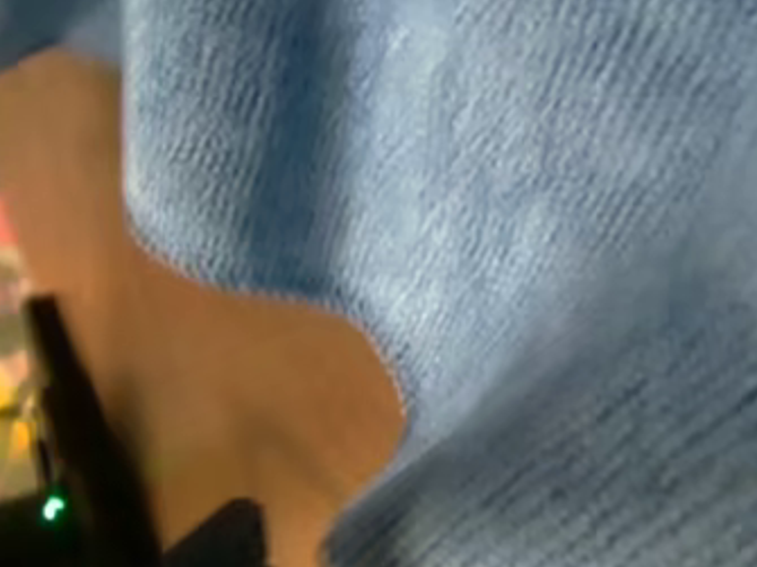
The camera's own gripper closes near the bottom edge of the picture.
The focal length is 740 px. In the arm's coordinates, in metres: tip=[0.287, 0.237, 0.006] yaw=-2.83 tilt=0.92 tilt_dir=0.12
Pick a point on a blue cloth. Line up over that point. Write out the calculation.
Blue cloth: pixel (701, 147)
Going straight down, the gripper lands at: (550, 502)
Error right in the image ≈ 0.020 m
Error up in the image ≈ 0.052 m
Image right, in the arm's axes = (cos(yaw), sin(yaw)) = (cos(-2.83), sin(-2.83)) = (-0.952, -0.307)
Image up, in the arm's axes = (-sin(yaw), cos(yaw)) = (0.307, -0.952)
Move = error right · image right + error up · image up = 0.020 · (-0.952, -0.307) + 0.052 · (0.307, -0.952) = (-0.003, -0.056) m
Goal = tip + move = (0.287, 0.237) + (-0.003, -0.056) = (0.284, 0.181) m
Distance to move = √((-0.003)² + (-0.056)²) = 0.056 m
Lined up already (within 0.02 m)? 0.056 ≥ 0.02, so no
